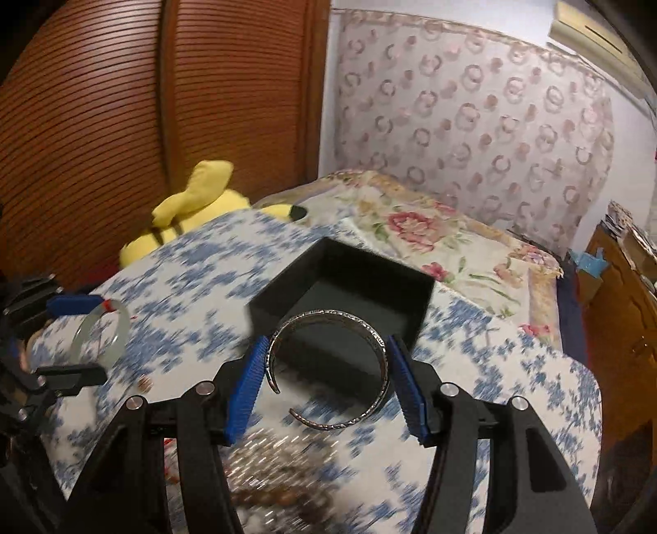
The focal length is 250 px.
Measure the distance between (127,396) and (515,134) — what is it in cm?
215.6

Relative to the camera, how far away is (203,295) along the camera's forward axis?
10.68 inches

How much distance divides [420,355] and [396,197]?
113.4cm

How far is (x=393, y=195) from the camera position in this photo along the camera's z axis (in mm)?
1227

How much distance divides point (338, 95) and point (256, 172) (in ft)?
4.575

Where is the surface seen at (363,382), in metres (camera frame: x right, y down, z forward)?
(0.025, 0.073, 0.164)

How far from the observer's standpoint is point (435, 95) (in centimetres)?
138.0

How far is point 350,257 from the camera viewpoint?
0.884ft

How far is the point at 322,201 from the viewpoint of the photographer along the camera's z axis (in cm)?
103.7

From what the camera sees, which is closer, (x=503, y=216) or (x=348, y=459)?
(x=348, y=459)

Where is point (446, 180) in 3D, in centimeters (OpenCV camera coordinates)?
(93.1, -75.7, 172.0)

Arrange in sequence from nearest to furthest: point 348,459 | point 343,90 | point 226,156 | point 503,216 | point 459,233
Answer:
point 348,459 < point 226,156 < point 459,233 < point 503,216 < point 343,90

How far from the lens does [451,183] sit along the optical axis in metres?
1.709

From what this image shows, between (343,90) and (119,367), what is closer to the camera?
(119,367)

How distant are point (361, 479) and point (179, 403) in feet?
0.492

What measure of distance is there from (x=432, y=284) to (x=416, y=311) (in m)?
0.036

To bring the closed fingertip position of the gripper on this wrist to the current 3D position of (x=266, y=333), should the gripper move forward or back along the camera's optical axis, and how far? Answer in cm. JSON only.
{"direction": "forward", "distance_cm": 6.5}

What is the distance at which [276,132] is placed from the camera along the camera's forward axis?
1.003 m

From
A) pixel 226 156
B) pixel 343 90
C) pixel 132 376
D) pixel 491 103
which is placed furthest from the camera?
pixel 343 90

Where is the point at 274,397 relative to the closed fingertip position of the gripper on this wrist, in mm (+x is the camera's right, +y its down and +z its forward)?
(-44, 63, 61)

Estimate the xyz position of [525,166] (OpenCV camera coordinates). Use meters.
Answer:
(1.436, -0.800, 1.270)

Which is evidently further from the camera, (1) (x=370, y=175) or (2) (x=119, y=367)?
(1) (x=370, y=175)

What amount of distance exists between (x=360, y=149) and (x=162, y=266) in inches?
81.20

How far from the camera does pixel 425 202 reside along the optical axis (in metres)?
1.213

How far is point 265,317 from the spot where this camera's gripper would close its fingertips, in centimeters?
7.1

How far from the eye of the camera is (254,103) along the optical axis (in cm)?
81.5

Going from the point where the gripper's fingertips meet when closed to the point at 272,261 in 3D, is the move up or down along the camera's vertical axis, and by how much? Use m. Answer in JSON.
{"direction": "up", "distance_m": 0.058}
